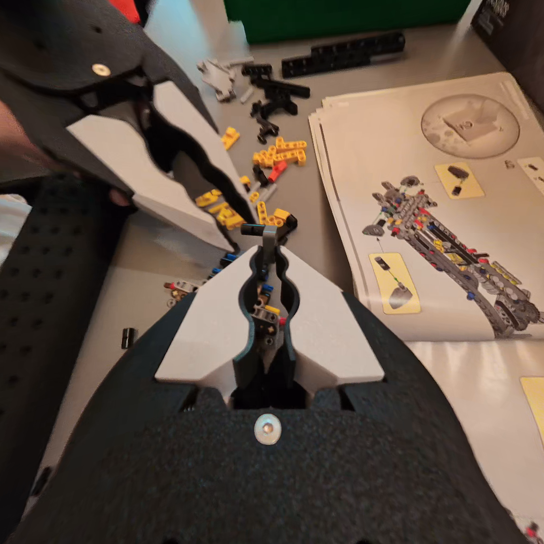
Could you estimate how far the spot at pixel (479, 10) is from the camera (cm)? 25.7 centimeters
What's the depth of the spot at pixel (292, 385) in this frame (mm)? 164 millimeters
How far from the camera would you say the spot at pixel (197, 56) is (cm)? 32.3 centimeters
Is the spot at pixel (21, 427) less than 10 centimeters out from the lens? no
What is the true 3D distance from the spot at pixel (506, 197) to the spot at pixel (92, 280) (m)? 0.365 meters
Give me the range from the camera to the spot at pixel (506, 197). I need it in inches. 7.4 inches
